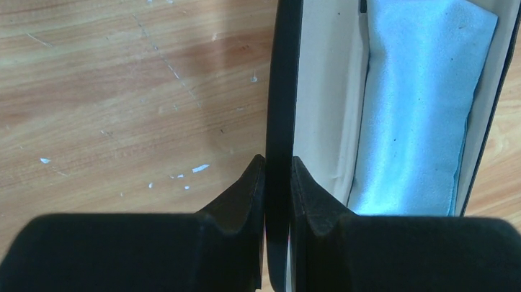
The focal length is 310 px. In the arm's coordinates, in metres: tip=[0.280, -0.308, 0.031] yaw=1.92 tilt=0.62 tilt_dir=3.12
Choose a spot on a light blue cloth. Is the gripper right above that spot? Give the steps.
Light blue cloth: at (432, 29)
Going straight down, the gripper lands at: (271, 146)
Offset right in the image: about 0.063 m
Offset up in the image: about 0.062 m
Image right, in the arm's axes = (cos(yaw), sin(yaw)) = (cos(1.92), sin(1.92)) = (-0.342, 0.940)
Image up, in the arm's axes = (-sin(yaw), cos(yaw)) = (-0.940, -0.342)
Move = offset right * image right + offset up * image up = 0.063 * (-0.342, 0.940) + 0.062 * (-0.940, -0.342) = (-0.080, 0.038) m
New position = tip + move = (0.280, -0.308) + (-0.080, 0.038) = (0.200, -0.270) m
Length of the move = sqrt((-0.080)^2 + 0.038^2) = 0.089 m
Lined up (within 0.02 m)? 0.089 >= 0.02, so no
